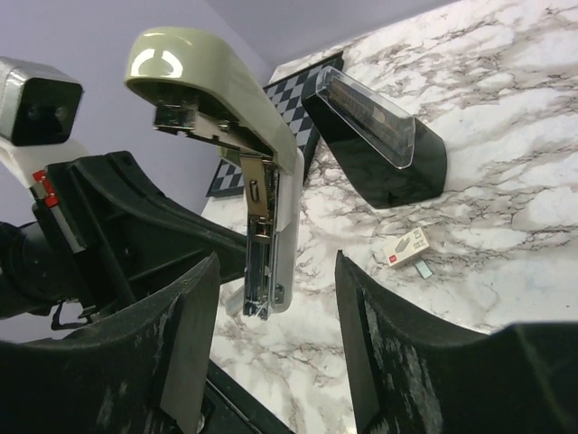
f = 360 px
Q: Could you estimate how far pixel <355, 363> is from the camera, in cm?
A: 10.7 cm
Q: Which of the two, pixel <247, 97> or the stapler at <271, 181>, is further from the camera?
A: the stapler at <271, 181>
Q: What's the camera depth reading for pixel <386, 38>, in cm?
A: 68.3 cm
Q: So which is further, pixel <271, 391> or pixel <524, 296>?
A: pixel <271, 391>
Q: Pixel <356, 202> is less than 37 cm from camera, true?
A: no
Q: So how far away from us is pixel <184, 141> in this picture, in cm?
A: 85.8 cm
